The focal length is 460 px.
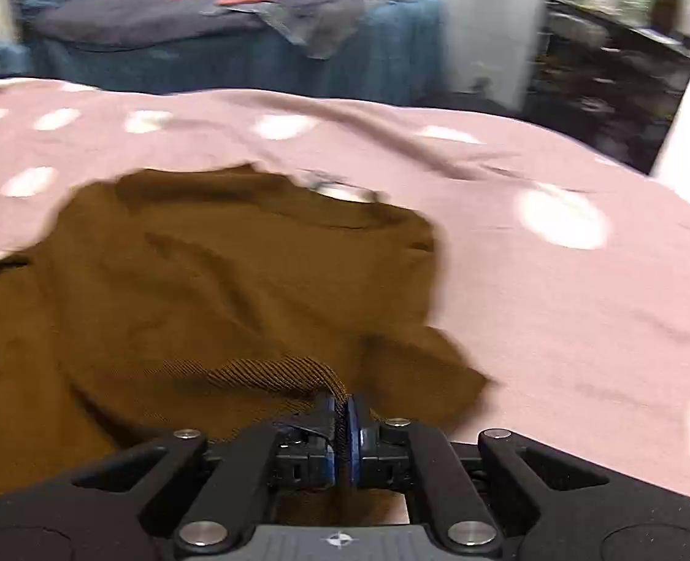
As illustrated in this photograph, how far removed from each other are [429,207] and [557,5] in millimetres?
703

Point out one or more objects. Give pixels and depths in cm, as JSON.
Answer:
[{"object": "ribbed cuff", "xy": [279, 373], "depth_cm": 23.9}]

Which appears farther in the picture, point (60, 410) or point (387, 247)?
point (387, 247)

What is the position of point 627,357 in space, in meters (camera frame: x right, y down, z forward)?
(0.160, 0.043, 0.221)

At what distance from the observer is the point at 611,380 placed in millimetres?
211

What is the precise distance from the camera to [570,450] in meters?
0.186

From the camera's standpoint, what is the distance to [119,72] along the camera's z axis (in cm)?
116.6

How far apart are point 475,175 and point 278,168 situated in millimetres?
194

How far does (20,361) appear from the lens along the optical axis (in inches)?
10.82

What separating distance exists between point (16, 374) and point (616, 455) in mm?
380

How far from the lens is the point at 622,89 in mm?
742

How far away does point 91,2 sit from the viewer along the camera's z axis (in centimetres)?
133.7

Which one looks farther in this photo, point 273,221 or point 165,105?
point 165,105

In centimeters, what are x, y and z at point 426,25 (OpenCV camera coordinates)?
(21.1, -66.4, 104.5)

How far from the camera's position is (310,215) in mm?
381

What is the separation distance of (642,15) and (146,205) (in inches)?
38.02

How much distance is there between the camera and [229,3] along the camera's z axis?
0.901 m
